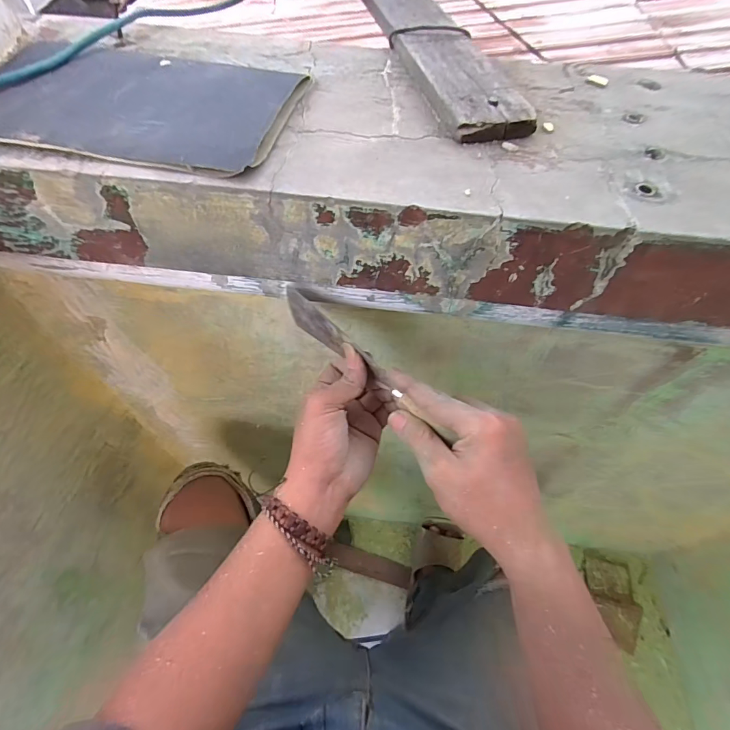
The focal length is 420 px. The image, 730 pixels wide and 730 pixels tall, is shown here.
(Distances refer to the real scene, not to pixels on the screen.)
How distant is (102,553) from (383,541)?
0.591 metres

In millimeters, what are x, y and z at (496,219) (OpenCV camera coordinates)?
(79, -88, 252)

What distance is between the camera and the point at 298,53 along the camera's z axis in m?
0.361

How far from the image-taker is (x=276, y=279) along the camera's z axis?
0.318m

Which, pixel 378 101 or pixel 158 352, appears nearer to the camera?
pixel 378 101

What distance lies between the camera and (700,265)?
0.857 ft

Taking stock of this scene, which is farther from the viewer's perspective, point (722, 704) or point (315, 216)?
point (722, 704)

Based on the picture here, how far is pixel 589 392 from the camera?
480 millimetres

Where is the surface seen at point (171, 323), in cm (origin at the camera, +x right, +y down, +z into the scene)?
(-20.9, -4.5, 45.1)

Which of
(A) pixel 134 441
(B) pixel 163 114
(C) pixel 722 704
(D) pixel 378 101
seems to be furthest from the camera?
(C) pixel 722 704

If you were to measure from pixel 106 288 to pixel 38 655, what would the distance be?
49.7cm

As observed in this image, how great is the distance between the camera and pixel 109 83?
310 mm

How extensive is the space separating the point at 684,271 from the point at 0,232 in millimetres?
478

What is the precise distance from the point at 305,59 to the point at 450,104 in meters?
0.149

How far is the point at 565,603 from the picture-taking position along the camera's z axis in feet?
0.819

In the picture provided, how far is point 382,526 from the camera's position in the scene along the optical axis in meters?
1.018

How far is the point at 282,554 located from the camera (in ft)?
0.957

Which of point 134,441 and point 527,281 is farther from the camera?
point 134,441

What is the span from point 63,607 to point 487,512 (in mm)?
635

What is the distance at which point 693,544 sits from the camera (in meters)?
0.808

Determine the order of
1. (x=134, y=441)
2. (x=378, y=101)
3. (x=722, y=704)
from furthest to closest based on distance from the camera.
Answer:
(x=722, y=704) > (x=134, y=441) > (x=378, y=101)

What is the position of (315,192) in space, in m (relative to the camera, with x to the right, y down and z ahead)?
(-0.030, -0.106, 0.257)

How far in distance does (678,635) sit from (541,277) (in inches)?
39.06
